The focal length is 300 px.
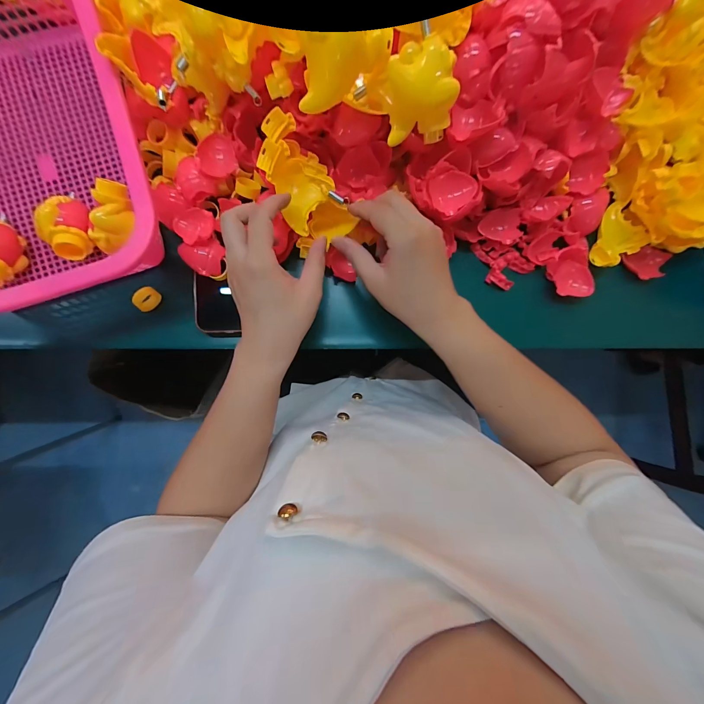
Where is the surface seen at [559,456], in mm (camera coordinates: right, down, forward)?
(198, 100, 287)

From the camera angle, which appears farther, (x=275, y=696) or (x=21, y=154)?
(x=21, y=154)

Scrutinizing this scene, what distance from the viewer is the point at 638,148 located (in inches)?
12.50

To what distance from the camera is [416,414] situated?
12.88 inches

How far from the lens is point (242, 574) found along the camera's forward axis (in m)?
0.18

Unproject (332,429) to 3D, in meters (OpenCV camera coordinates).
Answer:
(-0.019, 0.075, 0.291)

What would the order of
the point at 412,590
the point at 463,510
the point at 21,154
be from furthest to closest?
the point at 21,154 → the point at 463,510 → the point at 412,590

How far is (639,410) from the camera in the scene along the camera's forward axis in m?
1.07

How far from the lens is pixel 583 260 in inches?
13.15

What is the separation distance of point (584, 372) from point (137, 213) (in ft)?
4.93

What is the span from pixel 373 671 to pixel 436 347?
22.1cm

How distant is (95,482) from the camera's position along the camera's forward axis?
3.319 feet

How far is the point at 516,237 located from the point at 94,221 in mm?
433

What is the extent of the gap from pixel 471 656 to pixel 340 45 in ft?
1.16

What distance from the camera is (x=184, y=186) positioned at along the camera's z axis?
0.993ft

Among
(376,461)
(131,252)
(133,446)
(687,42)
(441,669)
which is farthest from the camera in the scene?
(133,446)

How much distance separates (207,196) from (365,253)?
0.18 metres

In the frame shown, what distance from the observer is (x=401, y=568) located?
15.1cm

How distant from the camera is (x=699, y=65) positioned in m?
0.29

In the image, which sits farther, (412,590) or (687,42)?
(687,42)

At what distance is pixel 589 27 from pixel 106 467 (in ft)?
4.78

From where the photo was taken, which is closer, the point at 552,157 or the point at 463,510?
the point at 463,510

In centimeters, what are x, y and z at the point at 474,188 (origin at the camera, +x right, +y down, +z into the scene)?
(11.8, -15.8, 29.1)
